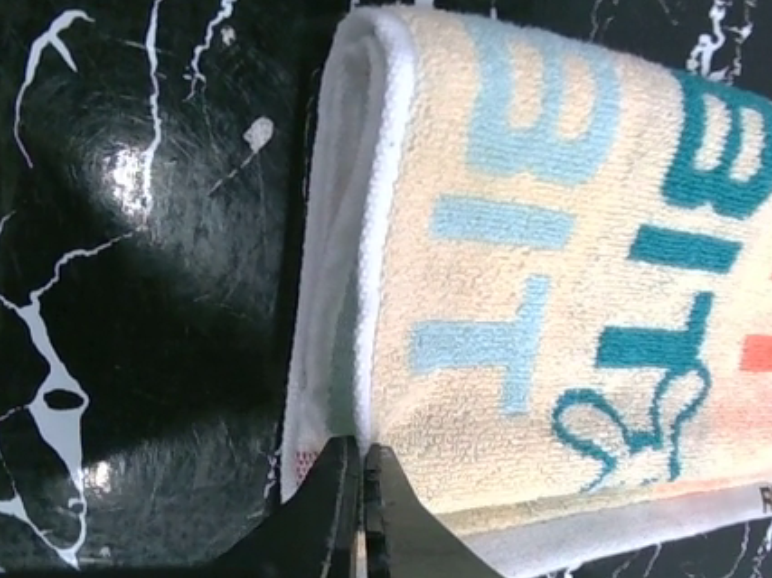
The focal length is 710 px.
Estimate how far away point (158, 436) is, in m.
0.152
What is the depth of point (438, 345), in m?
0.153
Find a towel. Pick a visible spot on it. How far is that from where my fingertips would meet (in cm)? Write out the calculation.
Where the fingertips would meet: at (364, 463), depth ≈ 14.9 cm
Towel: at (610, 279), depth ≈ 17.2 cm
Forward = object depth − fingertip depth = 17.2 − 14.9 = 2.3 cm
Right of the fingertips ≈ 6.0 cm
Down from the fingertips ≈ -4.2 cm
Distance = √(forward² + right² + down²) = √(2.3² + 6.0² + (-4.2)²) = 7.7 cm
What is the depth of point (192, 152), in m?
0.135
